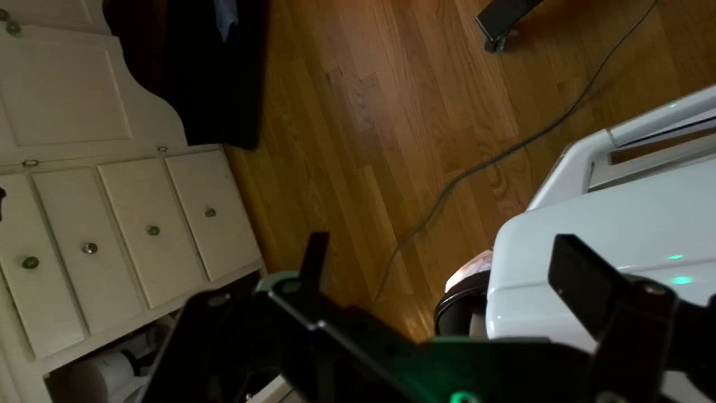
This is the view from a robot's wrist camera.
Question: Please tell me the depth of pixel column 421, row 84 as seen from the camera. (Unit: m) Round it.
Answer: 1.2m

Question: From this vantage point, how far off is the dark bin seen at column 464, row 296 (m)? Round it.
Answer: 0.7m

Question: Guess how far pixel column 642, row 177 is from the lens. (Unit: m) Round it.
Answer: 0.3m

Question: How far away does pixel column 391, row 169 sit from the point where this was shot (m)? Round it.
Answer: 1.3m

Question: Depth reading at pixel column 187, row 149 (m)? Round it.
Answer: 1.5m

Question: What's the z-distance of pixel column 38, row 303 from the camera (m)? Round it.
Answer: 1.1m

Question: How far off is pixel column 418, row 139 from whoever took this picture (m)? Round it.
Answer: 1.3m

